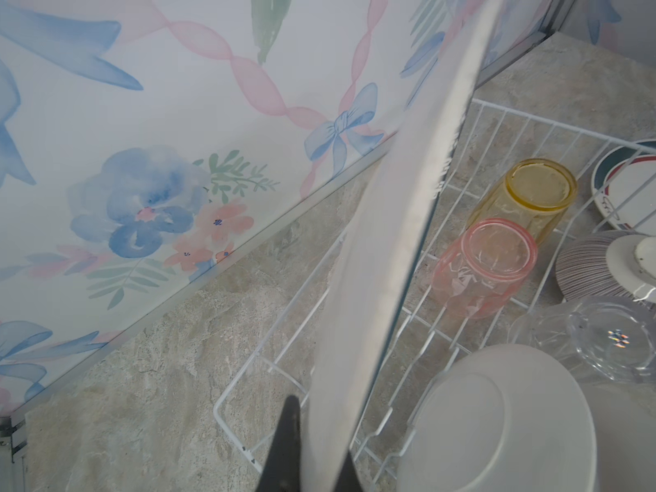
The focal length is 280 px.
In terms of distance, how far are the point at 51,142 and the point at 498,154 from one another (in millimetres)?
573

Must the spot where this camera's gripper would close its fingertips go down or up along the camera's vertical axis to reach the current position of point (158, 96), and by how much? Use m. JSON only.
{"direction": "up", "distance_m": 0.190}

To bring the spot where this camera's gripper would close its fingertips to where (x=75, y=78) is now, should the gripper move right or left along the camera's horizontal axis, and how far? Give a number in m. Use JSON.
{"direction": "left", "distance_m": 0.201}

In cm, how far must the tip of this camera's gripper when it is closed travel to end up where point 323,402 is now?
2.3

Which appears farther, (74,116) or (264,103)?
(264,103)

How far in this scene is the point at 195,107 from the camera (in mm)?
287

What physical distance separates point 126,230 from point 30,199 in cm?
9.1

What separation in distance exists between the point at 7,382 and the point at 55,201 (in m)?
0.30

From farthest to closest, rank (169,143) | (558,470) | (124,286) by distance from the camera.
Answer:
(124,286)
(169,143)
(558,470)

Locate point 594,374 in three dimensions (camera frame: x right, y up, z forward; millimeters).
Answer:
(206, -94, 233)

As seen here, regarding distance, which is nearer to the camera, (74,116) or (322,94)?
(74,116)

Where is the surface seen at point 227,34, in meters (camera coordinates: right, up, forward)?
(-0.099, 0.194, 0.267)

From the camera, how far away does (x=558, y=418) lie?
0.635 ft

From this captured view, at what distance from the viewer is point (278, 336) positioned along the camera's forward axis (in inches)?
14.86

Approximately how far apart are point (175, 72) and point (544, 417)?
0.40 m

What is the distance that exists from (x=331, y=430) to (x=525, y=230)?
0.29 m

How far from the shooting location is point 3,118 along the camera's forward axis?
0.652 feet

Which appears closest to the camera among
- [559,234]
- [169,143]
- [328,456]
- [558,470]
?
[328,456]

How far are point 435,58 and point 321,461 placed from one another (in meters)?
0.56

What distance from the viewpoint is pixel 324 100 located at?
1.283 ft

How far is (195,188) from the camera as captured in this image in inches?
13.64

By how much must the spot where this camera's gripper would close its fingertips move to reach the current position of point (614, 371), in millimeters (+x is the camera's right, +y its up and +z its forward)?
(228, -37, 139)

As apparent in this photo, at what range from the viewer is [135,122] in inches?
10.22

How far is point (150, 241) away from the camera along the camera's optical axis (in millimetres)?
352

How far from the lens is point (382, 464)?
0.30m

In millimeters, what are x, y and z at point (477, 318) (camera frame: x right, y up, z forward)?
(185, -87, 364)
